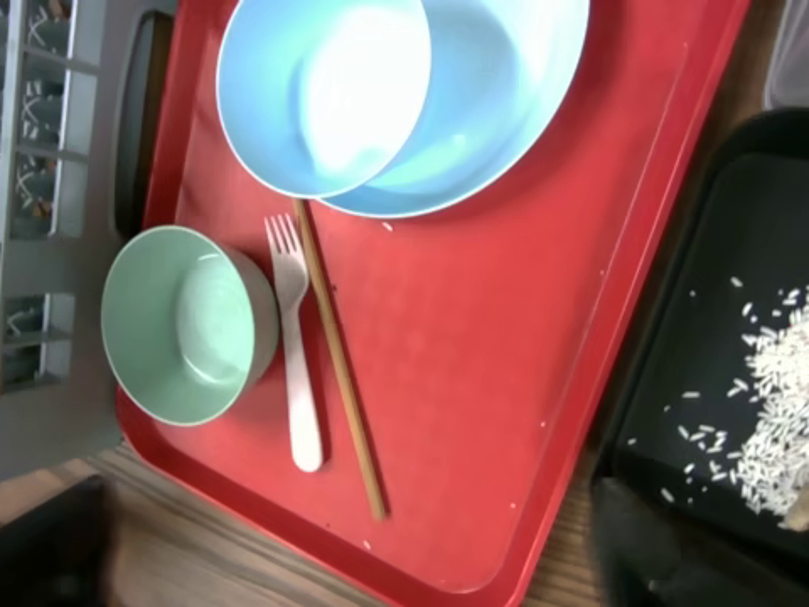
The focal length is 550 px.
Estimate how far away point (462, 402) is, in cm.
30.3
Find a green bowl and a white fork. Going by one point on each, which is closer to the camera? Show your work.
Green bowl: at (191, 314), depth ≈ 37.4 cm
White fork: at (287, 255), depth ≈ 33.5 cm
Compare the depths: 33.5 < 37.4
Closer: white fork
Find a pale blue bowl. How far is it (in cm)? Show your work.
Location: (326, 59)
Opposite edges: (218, 99), (423, 99)
Size in the image = 423 − 218 = 205 px
Real size ≈ 11.0 cm
Distance = focal length × real size ÷ size in the image = 550 × 11.0 ÷ 205 = 29.5 cm
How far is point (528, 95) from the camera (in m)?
0.265
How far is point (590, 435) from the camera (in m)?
0.277
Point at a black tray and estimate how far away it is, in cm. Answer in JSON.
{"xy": [801, 171], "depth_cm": 22.9}
